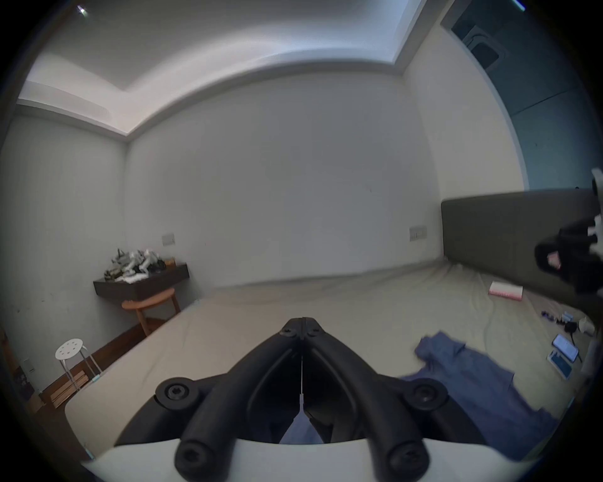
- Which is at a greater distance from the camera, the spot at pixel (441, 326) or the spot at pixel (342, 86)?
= spot at pixel (342, 86)
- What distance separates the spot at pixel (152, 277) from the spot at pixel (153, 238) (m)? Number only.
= 0.66
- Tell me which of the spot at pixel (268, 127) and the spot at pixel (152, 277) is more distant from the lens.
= spot at pixel (268, 127)
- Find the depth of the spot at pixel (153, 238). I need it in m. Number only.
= 1.40
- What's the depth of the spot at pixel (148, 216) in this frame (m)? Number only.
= 1.38
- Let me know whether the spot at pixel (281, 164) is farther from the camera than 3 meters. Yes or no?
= no
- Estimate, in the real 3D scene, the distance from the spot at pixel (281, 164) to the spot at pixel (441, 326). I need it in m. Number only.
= 1.38
